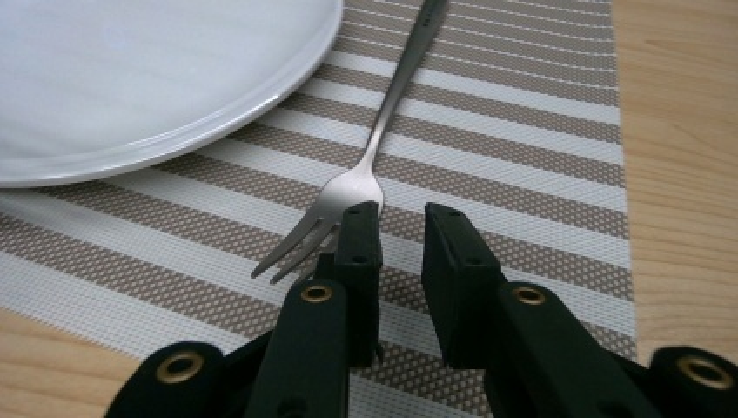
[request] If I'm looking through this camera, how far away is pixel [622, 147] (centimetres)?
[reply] It's 15.2 centimetres away.
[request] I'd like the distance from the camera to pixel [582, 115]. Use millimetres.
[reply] Its depth is about 161 millimetres.
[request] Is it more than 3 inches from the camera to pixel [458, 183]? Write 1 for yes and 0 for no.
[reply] 1
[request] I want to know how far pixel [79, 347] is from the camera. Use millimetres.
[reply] 107 millimetres or so.
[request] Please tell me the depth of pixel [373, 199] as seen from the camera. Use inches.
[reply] About 5.3 inches from the camera.
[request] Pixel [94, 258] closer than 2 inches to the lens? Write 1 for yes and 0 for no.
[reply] 0
